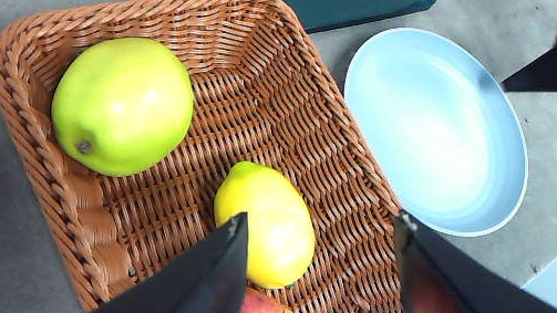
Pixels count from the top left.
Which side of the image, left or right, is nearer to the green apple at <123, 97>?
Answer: left
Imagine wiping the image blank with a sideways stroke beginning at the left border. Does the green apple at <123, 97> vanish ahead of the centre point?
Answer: yes
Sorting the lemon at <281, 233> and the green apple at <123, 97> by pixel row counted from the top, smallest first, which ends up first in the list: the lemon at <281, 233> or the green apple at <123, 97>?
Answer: the green apple
